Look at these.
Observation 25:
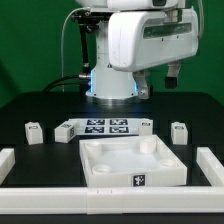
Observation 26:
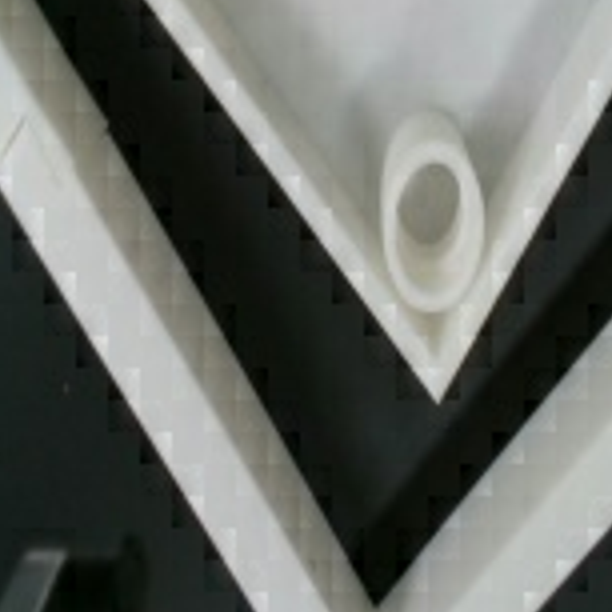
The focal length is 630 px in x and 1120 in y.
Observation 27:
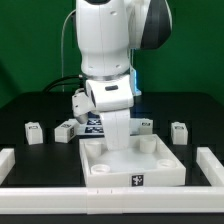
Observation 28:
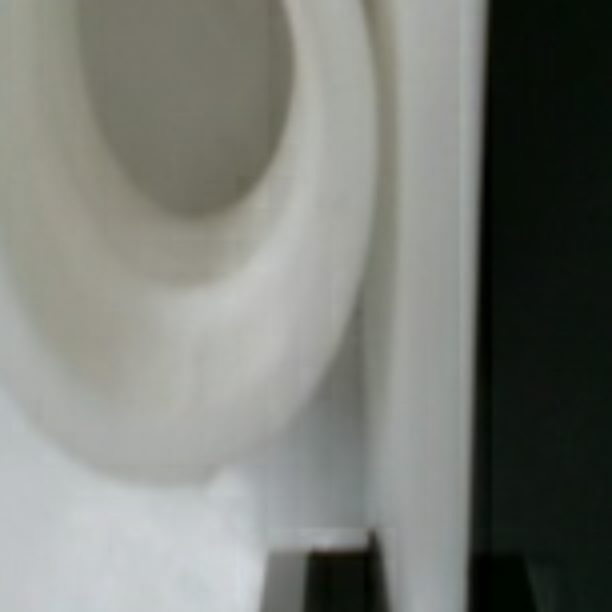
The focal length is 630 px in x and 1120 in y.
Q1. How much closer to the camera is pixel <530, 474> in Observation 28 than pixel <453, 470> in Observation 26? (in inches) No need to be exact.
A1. 6 inches

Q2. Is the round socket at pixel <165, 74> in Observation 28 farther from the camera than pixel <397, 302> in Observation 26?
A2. No

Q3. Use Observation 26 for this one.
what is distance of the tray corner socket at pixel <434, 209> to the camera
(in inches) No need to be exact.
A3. About 9 inches

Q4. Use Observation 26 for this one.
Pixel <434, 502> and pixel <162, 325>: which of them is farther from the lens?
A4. Pixel <434, 502>

